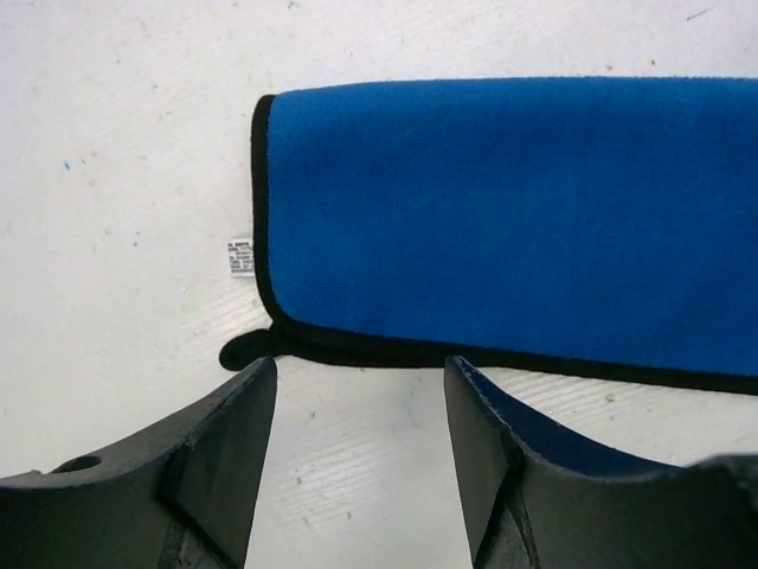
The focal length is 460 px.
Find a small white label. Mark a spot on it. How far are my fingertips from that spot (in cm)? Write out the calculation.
Where the fingertips would meet: at (361, 364), depth ≈ 14.8 cm
Small white label: at (241, 248), depth ≈ 25.1 cm
Ahead = object depth − fingertip depth = 25.1 − 14.8 = 10.3 cm
Right of the fingertips ≈ -7.1 cm
Down from the fingertips ≈ -4.6 cm
Total distance = √(ahead² + right² + down²) = √(10.3² + (-7.1)² + (-4.6)²) = 13.3 cm
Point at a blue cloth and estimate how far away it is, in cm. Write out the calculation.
Position in the image: (572, 218)
Edge pixels: (512, 80), (512, 349)
Size in pixels = 349 − 80 = 269 px
Actual size ≈ 12.9 cm
Distance from the camera = focal length × actual size / size in pixels = 460 × 12.9 / 269 = 22.1 cm
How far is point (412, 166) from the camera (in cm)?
22.3
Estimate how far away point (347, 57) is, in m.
0.25
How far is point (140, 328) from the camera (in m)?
0.26
